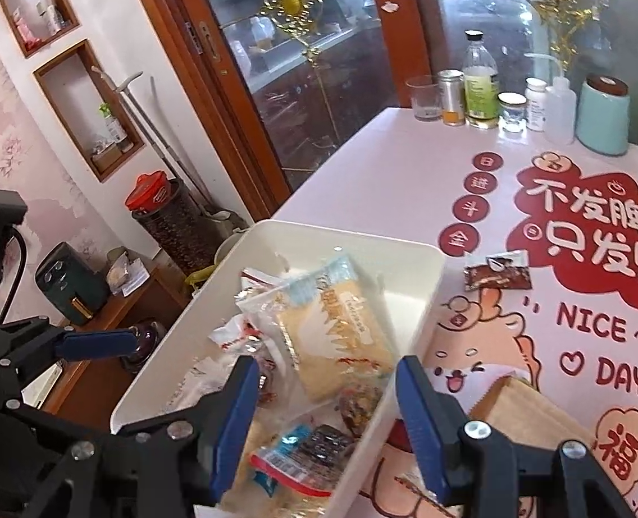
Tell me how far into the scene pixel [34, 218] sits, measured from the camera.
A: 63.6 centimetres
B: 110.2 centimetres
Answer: B: 110.2 centimetres
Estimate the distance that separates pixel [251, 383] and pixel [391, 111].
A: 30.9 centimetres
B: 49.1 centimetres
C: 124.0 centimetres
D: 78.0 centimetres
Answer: D: 78.0 centimetres
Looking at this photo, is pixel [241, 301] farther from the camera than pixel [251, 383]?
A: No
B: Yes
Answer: B: Yes
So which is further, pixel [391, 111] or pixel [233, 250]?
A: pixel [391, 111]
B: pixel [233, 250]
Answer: A: pixel [391, 111]
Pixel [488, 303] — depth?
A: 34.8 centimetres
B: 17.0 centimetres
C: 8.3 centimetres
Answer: A: 34.8 centimetres
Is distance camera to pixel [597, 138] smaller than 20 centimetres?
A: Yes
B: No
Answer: B: No
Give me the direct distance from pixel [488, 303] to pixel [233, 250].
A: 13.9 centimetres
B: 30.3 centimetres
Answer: B: 30.3 centimetres
